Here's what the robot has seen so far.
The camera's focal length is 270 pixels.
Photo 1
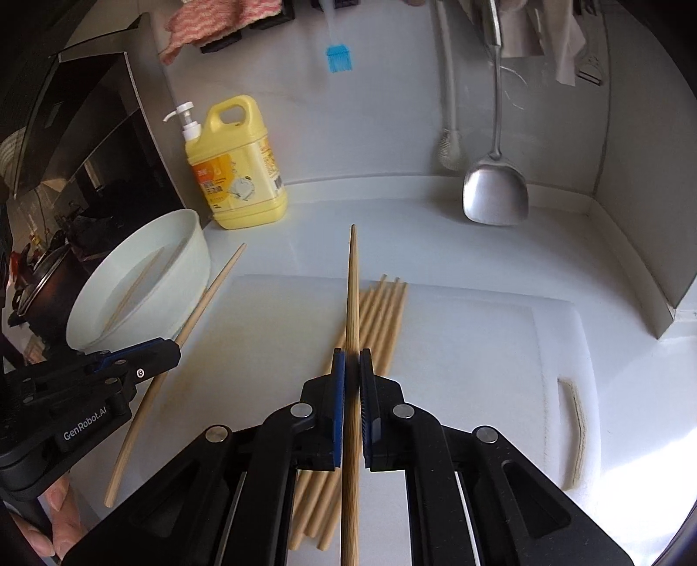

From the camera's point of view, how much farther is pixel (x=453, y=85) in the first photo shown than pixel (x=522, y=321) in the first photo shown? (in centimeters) 4.6 centimetres.
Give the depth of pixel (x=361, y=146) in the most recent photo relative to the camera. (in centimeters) 36.9 centimetres.
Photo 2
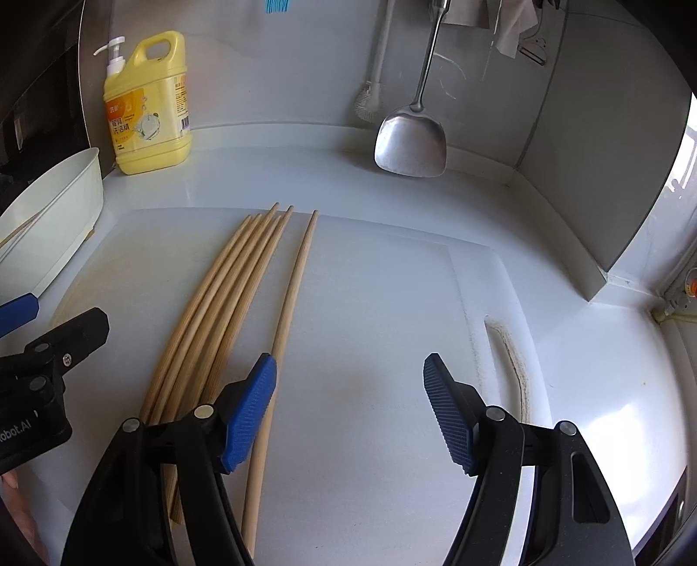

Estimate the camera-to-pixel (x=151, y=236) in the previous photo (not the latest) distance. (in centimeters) 39.4 centimetres.
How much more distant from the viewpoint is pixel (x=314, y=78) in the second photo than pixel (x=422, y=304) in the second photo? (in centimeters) 10.9 centimetres.
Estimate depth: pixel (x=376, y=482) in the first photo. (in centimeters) 14.7 centimetres.
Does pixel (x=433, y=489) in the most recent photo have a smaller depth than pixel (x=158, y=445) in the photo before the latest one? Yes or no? Yes.
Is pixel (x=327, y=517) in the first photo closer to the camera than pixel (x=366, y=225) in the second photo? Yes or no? Yes.
